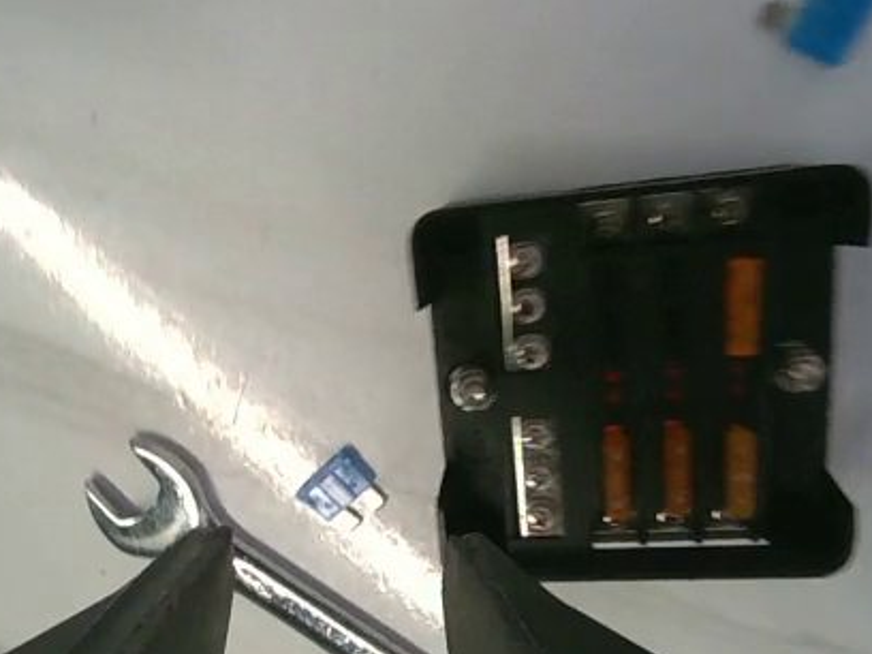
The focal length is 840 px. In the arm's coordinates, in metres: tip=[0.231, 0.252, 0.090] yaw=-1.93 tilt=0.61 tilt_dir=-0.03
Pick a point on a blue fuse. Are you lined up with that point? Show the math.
Blue fuse: pixel (338, 492)
Where the gripper would land if lowered straight down: (396, 425)
Gap right in the picture ≈ -0.016 m
Gap up in the picture ≈ -0.020 m
Picture right, in the arm's axes = (cos(yaw), sin(yaw)) = (cos(-1.93), sin(-1.93)) = (-0.352, -0.936)
Picture up, in the arm's axes = (-sin(yaw), cos(yaw)) = (0.936, -0.352)
Move = gap right × picture right + gap up × picture up = -0.016 × (-0.352, -0.936) + (-0.020) × (0.936, -0.352) = (-0.013, 0.022) m
Target = tip + move = (0.231, 0.252) + (-0.013, 0.022) = (0.218, 0.274) m
Length of the move = √((-0.013)² + 0.022²) = 0.026 m
Lined up (within 0.02 m)? 0.026 ≥ 0.02, so no
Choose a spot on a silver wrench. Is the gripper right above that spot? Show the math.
Silver wrench: pixel (187, 503)
Where the gripper would land if lowered straight down: (396, 425)
Gap right in the picture ≈ -0.059 m
Gap up in the picture ≈ -0.025 m
Picture right, in the arm's axes = (cos(yaw), sin(yaw)) = (cos(-1.93), sin(-1.93)) = (-0.352, -0.936)
Picture up, in the arm's axes = (-sin(yaw), cos(yaw)) = (0.936, -0.352)
Move = gap right × picture right + gap up × picture up = -0.059 × (-0.352, -0.936) + (-0.025) × (0.936, -0.352) = (-0.003, 0.064) m
Target = tip + move = (0.231, 0.252) + (-0.003, 0.064) = (0.228, 0.316) m
Length of the move = √((-0.003)² + 0.064²) = 0.064 m
Lined up (within 0.02 m)? 0.064 ≥ 0.02, so no
